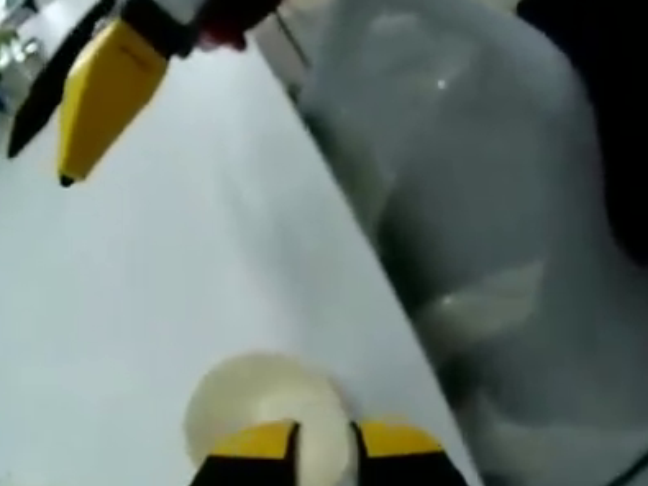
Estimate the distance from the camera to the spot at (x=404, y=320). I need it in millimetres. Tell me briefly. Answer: Estimated at 236 millimeters.
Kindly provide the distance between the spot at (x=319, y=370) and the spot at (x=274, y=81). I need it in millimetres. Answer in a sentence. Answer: It comes to 304 millimeters.
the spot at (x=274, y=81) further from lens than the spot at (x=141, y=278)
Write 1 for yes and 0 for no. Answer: 1
